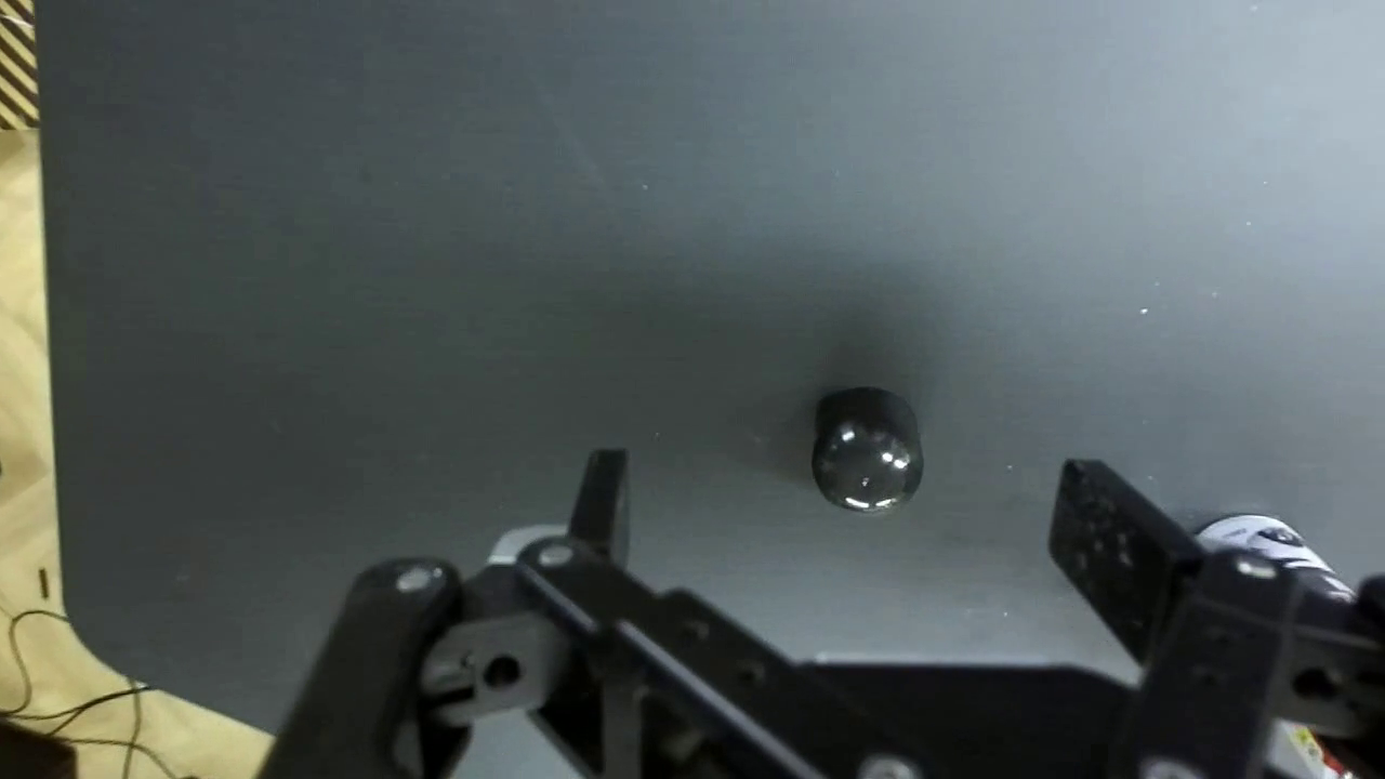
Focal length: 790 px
Quick check: the black lid wider than 2 centimetres? Reply YES or NO.
YES.

Which sits in front relative to the camera, the black lid or the table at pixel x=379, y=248?
The black lid.

